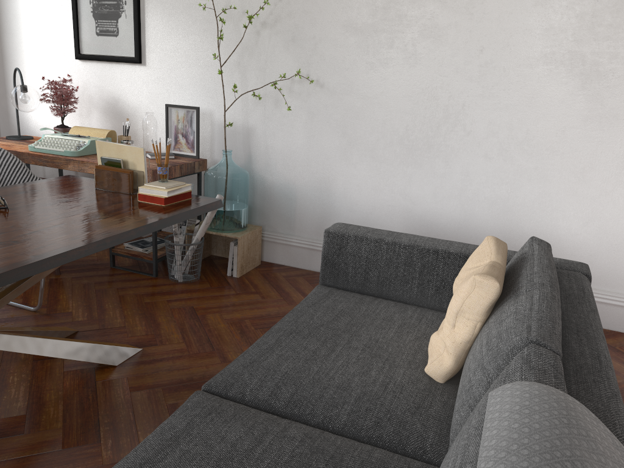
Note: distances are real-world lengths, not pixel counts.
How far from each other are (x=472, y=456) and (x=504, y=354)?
44 cm

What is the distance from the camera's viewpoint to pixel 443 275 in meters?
2.55

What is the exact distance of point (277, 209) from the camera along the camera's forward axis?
403 cm

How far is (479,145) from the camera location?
3.39 meters

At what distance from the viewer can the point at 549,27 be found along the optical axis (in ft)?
10.1

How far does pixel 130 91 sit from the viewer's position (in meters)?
4.26

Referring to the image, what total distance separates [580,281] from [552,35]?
1.65 metres

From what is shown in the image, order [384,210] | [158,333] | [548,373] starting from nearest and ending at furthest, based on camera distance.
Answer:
[548,373] → [158,333] → [384,210]

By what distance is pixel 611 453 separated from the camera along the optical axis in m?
1.01

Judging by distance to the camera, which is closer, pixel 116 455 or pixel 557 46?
pixel 116 455

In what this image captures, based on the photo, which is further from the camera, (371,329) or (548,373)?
(371,329)

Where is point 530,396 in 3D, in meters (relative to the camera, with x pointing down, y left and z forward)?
(0.30, -0.43, 1.07)

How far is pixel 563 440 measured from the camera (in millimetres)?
936

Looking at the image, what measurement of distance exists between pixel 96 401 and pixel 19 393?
337mm

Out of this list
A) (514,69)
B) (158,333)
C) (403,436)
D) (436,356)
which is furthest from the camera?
(514,69)

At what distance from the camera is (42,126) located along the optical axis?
4.69 metres

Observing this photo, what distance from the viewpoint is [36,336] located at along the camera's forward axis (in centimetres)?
234

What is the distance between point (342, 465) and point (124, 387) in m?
1.33

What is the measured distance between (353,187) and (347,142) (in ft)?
1.04

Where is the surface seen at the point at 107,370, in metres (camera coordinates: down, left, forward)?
(0.58, 0.96, 2.53)

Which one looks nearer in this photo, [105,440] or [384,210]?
[105,440]

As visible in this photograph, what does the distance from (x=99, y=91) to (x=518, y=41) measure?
3162 millimetres

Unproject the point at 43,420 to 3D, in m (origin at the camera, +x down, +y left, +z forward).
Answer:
(0.70, 1.07, 2.15)
